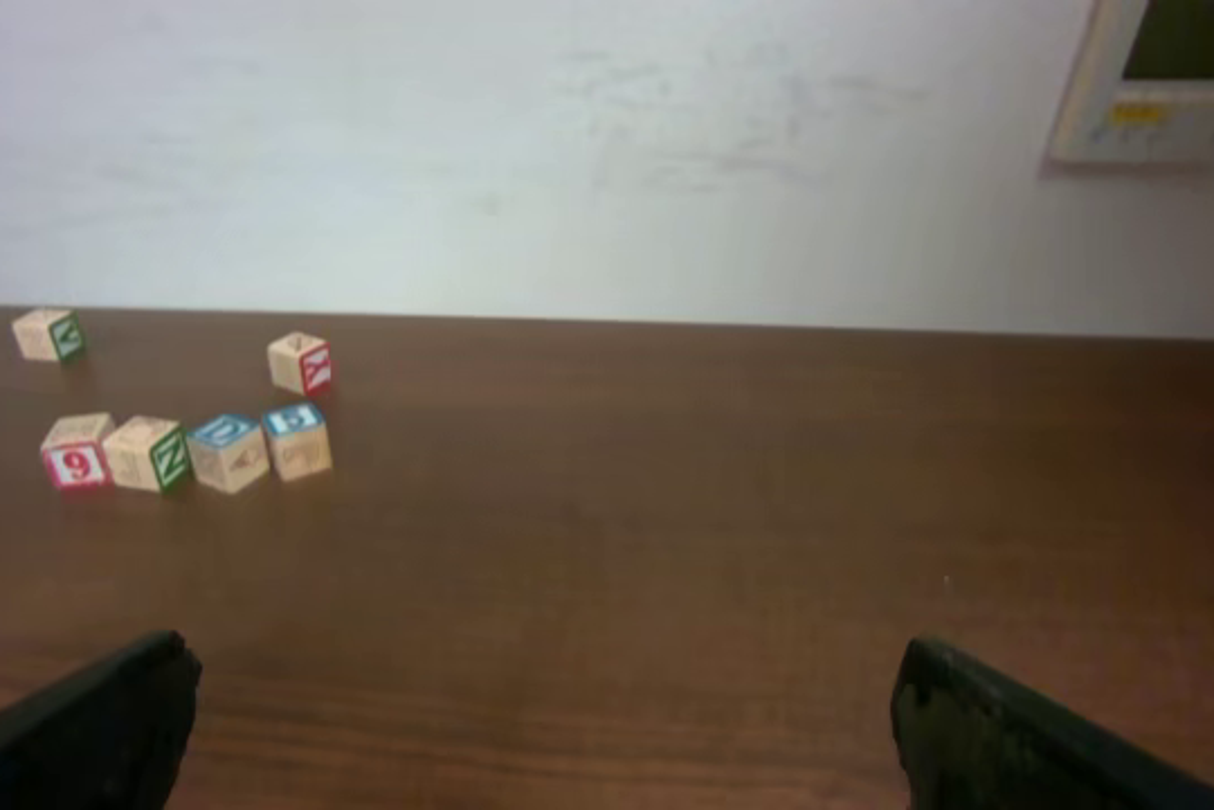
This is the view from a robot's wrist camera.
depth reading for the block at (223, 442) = 40.0 cm.
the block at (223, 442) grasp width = 4.0 cm.
